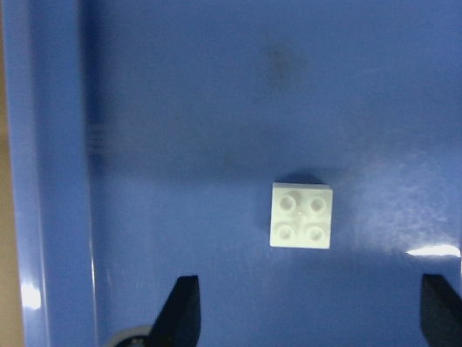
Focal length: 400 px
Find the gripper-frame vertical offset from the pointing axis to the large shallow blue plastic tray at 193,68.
up by 3.6 inches
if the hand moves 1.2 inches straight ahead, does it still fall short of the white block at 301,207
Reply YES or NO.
YES
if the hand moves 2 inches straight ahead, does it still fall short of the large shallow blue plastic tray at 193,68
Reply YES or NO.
YES
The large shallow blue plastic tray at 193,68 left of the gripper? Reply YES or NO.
YES
